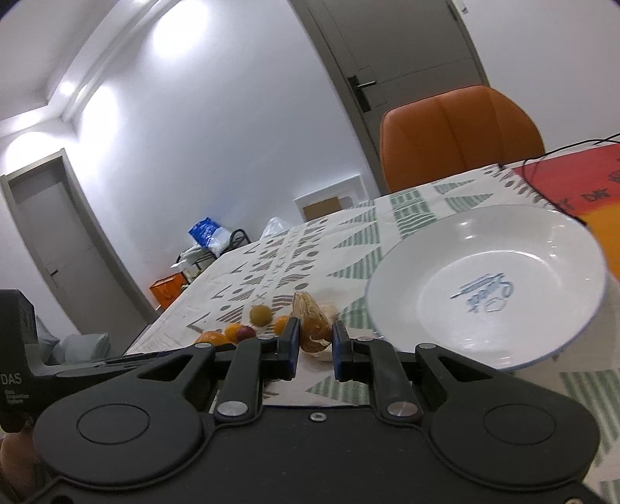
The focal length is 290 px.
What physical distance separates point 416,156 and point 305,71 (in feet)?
3.883

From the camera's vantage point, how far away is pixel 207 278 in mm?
606

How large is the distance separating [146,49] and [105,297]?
219.0 cm

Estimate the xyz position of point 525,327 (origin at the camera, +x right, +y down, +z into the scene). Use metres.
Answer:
(0.151, 0.052, 0.168)

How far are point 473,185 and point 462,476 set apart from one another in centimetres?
47.2

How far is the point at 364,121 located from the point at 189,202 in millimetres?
1416

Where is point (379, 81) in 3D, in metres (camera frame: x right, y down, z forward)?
(0.345, -1.001, 1.415)

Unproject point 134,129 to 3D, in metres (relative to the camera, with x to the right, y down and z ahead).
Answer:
(-1.488, -1.022, 1.818)

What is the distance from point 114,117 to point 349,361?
272.6 centimetres

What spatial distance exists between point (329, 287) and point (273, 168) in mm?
1617

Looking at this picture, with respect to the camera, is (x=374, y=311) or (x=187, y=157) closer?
(x=374, y=311)

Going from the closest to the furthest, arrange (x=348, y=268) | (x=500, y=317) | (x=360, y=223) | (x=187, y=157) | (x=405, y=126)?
(x=500, y=317), (x=348, y=268), (x=360, y=223), (x=405, y=126), (x=187, y=157)

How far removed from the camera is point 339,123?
5.234ft

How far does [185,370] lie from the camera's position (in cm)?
7.1

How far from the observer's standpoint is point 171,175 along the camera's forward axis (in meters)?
1.969

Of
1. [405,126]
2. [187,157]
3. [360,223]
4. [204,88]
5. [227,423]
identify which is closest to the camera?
[227,423]

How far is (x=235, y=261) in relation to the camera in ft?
2.005

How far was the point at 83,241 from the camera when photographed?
2.050 m

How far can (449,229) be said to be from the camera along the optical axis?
284mm

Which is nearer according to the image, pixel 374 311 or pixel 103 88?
pixel 374 311

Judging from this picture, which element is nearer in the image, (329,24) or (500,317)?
(500,317)

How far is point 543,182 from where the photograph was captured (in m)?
0.339

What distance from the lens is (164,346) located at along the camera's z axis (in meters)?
0.393
